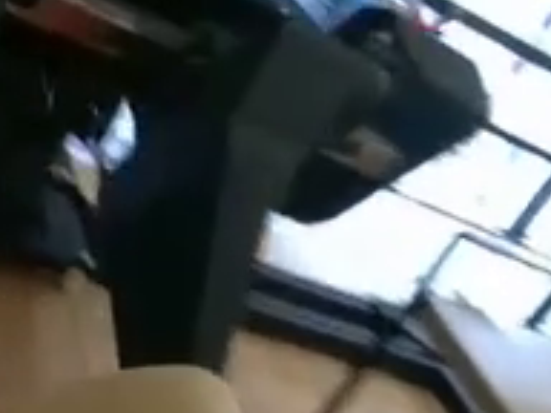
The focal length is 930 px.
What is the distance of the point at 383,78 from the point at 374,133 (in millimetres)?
26

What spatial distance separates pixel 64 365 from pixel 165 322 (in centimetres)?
36.4

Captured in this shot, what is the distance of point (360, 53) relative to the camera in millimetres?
184

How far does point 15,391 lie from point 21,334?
0.173 ft

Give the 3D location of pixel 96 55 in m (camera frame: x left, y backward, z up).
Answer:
(0.034, -0.174, 0.028)

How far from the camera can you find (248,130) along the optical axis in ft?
0.534

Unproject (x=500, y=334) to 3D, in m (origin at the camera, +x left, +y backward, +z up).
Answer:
(-0.106, -0.454, -0.062)

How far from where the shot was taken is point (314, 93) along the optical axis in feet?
0.562

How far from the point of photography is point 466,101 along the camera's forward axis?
0.655 feet

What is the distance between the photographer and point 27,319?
0.512 meters

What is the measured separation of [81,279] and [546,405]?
0.941ft

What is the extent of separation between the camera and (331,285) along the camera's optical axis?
0.741m

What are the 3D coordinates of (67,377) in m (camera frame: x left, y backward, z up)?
(0.112, -0.488, -0.092)

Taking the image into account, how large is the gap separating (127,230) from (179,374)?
0.255 ft

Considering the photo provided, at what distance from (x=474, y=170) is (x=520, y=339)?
308.8 cm

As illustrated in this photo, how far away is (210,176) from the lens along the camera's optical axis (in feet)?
0.517

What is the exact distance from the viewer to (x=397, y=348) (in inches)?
28.37

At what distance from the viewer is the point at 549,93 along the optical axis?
3649mm
